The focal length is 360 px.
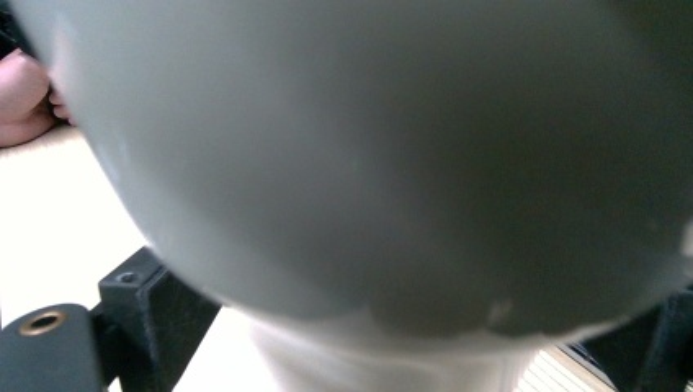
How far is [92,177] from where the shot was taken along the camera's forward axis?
304mm

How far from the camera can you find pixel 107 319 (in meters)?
0.063

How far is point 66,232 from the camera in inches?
9.84

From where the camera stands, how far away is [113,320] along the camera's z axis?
6.3 centimetres

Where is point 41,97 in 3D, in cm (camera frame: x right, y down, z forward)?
(-28.4, -9.2, 32.9)

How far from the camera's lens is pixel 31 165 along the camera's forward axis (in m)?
0.318

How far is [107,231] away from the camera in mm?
253

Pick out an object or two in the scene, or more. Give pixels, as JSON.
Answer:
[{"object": "tumbler wall", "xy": [393, 164]}]

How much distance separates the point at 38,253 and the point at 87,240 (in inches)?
1.10

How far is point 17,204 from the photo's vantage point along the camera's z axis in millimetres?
274

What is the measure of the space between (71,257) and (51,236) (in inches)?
1.30

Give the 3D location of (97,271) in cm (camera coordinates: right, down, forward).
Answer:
(-15.7, 4.8, 22.3)

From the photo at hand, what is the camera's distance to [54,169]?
31.4 cm
